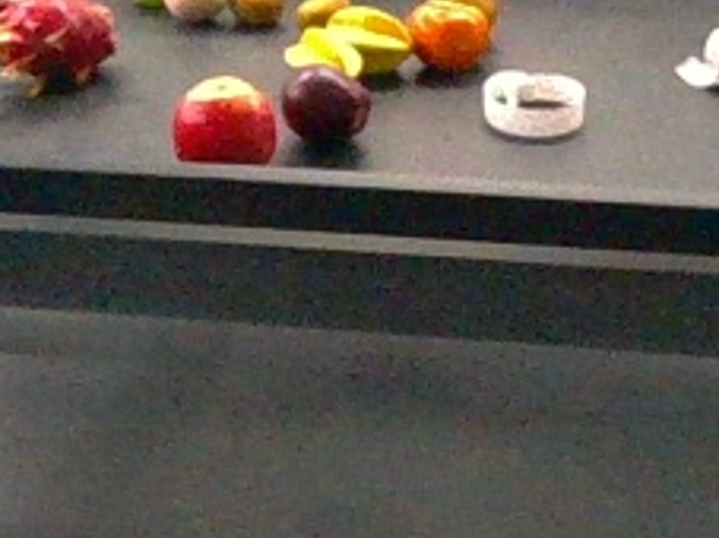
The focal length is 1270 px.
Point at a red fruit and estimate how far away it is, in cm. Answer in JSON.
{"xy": [226, 125], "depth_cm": 111.0}
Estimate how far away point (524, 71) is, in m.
1.326
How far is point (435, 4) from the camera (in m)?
1.355
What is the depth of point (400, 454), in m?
0.800
